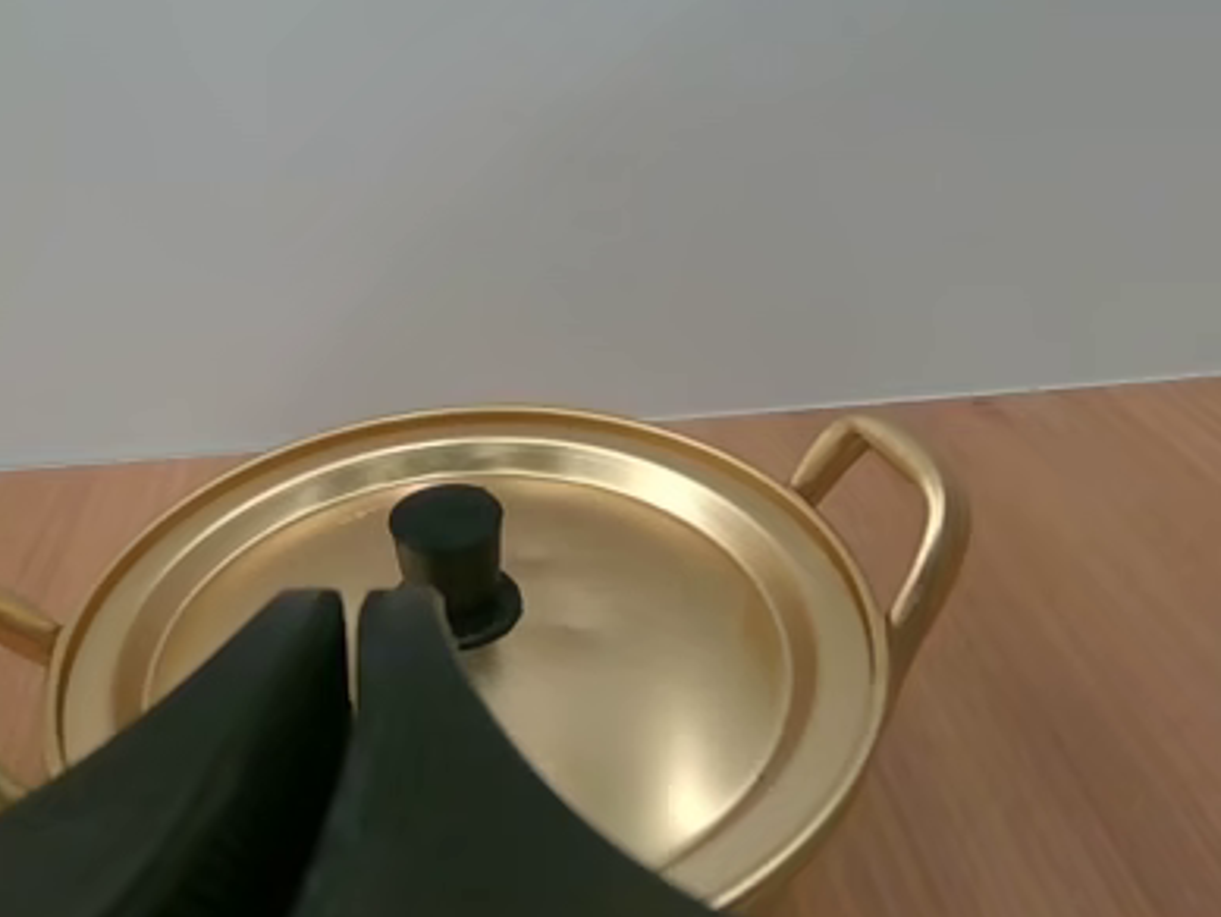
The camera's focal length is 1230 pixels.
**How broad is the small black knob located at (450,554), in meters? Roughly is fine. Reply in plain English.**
Side to side, the width of the small black knob located at (450,554) is about 0.02m.

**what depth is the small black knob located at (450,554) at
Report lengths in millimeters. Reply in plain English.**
The small black knob located at (450,554) is at a depth of 240mm.

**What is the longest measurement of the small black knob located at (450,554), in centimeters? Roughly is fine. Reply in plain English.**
Taking its longest dimension, the small black knob located at (450,554) measures about 3cm.

